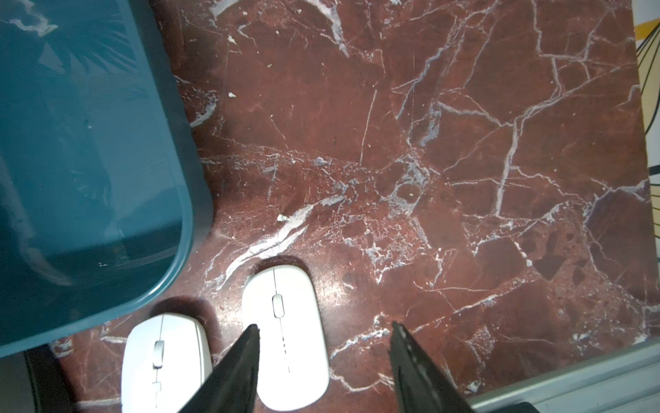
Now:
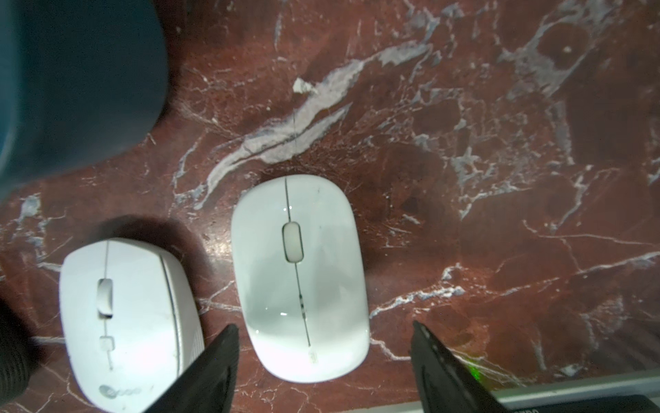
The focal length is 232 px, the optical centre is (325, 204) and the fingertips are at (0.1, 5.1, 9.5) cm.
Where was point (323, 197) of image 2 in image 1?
[295, 277]
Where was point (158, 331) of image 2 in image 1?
[190, 375]
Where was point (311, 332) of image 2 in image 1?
[291, 366]
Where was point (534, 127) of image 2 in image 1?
[405, 230]
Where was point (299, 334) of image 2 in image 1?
[284, 368]
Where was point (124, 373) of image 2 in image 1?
[164, 408]
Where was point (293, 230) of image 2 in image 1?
[278, 298]
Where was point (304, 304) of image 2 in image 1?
[286, 344]
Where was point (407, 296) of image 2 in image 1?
[354, 338]
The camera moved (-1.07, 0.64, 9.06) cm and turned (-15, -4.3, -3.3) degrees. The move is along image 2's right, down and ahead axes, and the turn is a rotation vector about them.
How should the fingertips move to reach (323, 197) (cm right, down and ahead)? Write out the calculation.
In image 1: (295, 277)
Lens distortion: small, but non-square pixels can throw off triangulation
Estimated depth ≈ 10.2 cm
Right of the camera = (x − centre x) × depth / focal length = (323 − 325) × 10.2 / 232 = -0.1 cm
Down from the camera = (y − centre y) × depth / focal length = (197 − 204) × 10.2 / 232 = -0.3 cm
From the fingertips = (right, down, depth) − fingertips = (-0.1, -0.3, 10.2) − (0.1, 5.1, 9.5) = (-0.2, -5.4, 0.7) cm
If I closed now, would that point be between the fingertips? no
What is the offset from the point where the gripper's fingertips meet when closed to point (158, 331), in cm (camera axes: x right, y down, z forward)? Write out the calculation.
In image 1: (190, 375)
Lens distortion: small
Corrected for the turn = (190, 375) rotated by (15, 4.3, 3.3) degrees = (222, 285)
Disparity in x = 222 − 158 = 64 px
Pixels from centre = 222 − 325 = -103 px
Depth = (focal length × move right − pixels from centre × move ahead) / disparity = (232 × (-1.07) − (-103) × 9.06) / 64 = (-248.24 − (-933.18)) / 64 = 684.94 / 64 = 10.7 cm
Right of the camera ≈ -7.7 cm
Down from the camera ≈ 5.5 cm
From the fingertips = (right, down, depth) − fingertips = (-7.7, 5.5, 10.7) − (0.1, 5.1, 9.5) = (-7.8, 0.4, 1.2) cm
If I closed now, would that point be between the fingertips? no
